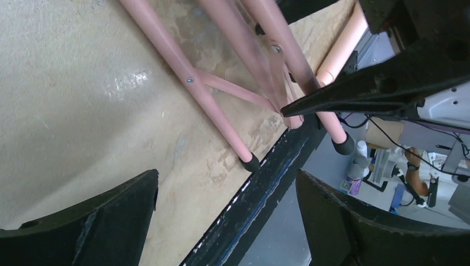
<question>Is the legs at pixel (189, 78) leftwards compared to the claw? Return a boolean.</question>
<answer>True</answer>
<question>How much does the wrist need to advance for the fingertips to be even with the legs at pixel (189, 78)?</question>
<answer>About 72 millimeters along the axis.</answer>
